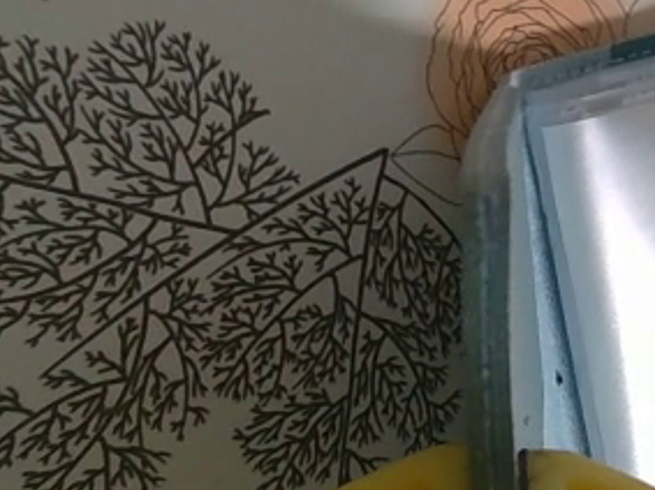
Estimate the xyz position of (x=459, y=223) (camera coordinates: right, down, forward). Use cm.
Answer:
(1.9, -0.3, 13.0)

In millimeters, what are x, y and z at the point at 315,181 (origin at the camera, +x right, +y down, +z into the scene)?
(-1, -8, 120)

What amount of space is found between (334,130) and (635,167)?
1.73 inches

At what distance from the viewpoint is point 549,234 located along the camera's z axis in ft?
0.408

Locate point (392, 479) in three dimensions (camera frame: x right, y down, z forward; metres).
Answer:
(0.006, 0.021, 0.084)

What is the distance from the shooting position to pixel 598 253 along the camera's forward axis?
0.126 metres

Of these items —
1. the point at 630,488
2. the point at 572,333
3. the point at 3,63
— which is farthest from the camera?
the point at 572,333

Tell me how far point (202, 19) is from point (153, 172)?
20 mm

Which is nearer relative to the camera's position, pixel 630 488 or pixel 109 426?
pixel 630 488

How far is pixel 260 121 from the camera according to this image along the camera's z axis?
11.6 centimetres

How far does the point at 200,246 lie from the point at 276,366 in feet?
0.061

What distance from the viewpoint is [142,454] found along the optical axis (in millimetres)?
113

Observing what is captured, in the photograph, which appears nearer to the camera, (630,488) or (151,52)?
(630,488)

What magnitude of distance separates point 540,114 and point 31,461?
7.6cm

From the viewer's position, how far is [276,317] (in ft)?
0.391

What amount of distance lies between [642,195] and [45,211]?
0.259 ft

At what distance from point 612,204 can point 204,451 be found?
6.4 cm

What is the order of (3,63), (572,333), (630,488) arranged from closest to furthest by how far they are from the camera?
(630,488), (3,63), (572,333)

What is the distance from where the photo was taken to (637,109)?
0.125 metres

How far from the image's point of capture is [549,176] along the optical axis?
0.123m

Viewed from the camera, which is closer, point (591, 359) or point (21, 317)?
point (21, 317)

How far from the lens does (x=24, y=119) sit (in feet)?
0.344

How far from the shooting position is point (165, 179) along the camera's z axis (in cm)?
11.2
